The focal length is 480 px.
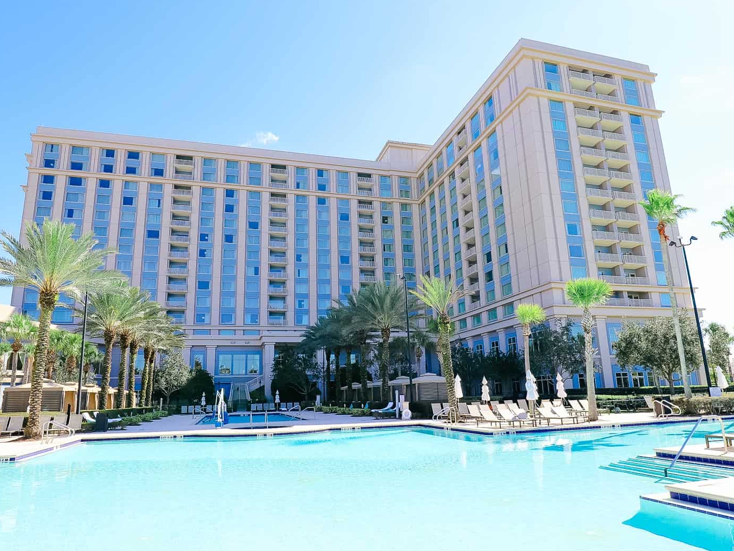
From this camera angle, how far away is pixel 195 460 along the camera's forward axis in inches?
544

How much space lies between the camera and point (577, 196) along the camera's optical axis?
43386mm

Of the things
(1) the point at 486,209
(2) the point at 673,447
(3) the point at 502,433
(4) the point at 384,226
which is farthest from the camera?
(4) the point at 384,226

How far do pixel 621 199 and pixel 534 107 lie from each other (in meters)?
11.4

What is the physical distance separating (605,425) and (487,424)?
4.77 m

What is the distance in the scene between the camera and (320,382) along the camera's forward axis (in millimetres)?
53591

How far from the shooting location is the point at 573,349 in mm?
36046

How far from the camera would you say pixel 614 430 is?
1953 centimetres

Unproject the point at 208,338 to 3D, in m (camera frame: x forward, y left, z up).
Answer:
(55.08, 18.37, -7.30)

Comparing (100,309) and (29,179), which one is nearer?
(100,309)

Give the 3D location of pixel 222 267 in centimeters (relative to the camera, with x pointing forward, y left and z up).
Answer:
(5858, 1770, 92)

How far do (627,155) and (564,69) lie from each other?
10281 millimetres

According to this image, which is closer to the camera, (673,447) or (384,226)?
(673,447)

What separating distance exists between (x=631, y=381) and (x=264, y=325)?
38.5 metres

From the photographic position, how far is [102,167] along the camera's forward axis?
58033 mm

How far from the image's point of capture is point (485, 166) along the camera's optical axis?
50.4 metres

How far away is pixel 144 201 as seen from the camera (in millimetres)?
58300

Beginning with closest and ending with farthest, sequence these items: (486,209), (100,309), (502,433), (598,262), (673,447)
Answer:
(673,447) < (502,433) < (100,309) < (598,262) < (486,209)

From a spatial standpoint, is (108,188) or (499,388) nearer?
(499,388)

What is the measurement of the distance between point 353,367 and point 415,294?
22.6 m

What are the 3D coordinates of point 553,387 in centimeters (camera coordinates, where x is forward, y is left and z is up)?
(3840, -1488, -893)

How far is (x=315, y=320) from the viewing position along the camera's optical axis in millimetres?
58627

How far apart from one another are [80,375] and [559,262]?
3525 cm
